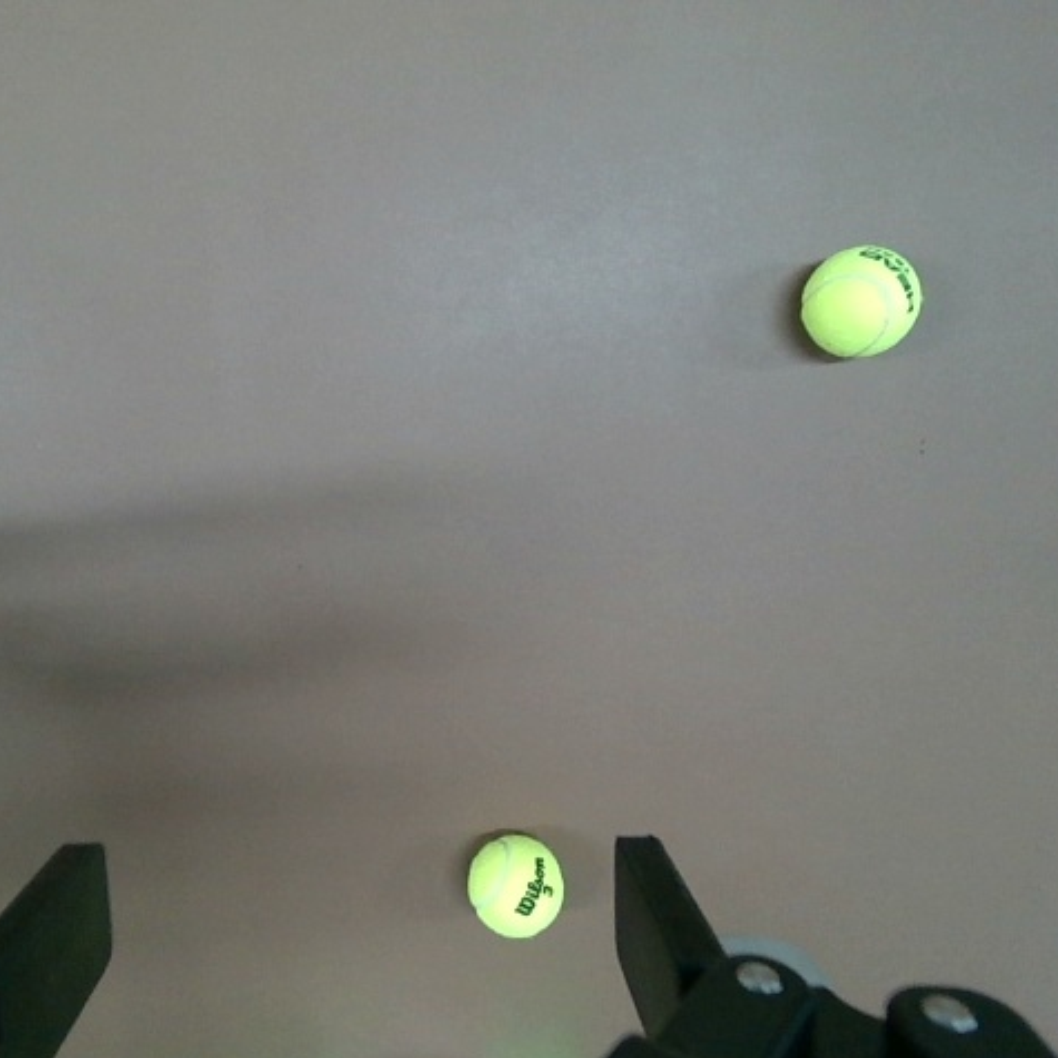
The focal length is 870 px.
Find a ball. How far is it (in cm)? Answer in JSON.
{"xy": [863, 299], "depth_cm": 51.2}
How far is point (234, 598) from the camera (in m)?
0.614
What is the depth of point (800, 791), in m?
0.626
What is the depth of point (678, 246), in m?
0.559
